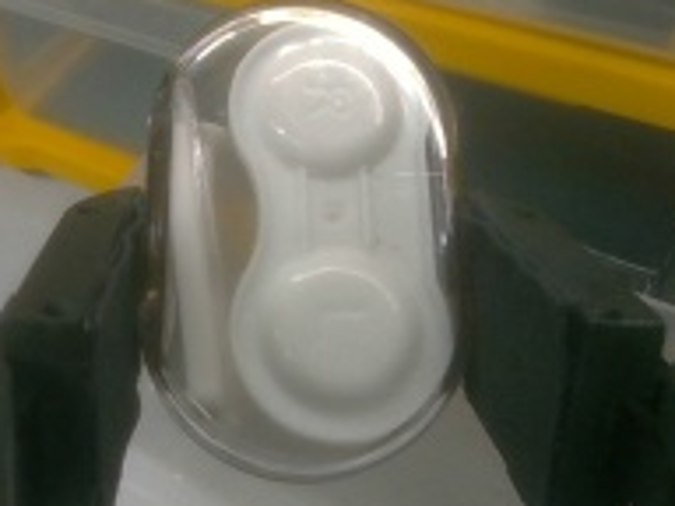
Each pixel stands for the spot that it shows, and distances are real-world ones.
| est. distance the spot at pixel (47,103) to the spot at pixel (247,412) | 23 cm |
| distance from camera to the spot at pixel (145,26) | 20 cm |
| nearest pick (the spot at pixel (47,103), the spot at pixel (490,318)) | The spot at pixel (490,318) |
